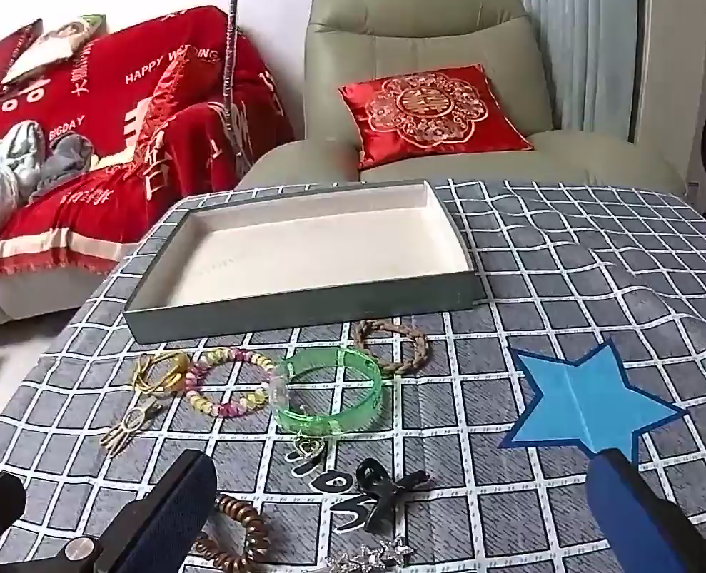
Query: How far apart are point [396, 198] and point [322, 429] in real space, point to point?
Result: 32.8 centimeters
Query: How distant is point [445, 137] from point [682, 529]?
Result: 100.8 centimeters
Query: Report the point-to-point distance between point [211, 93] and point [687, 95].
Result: 149.0 centimeters
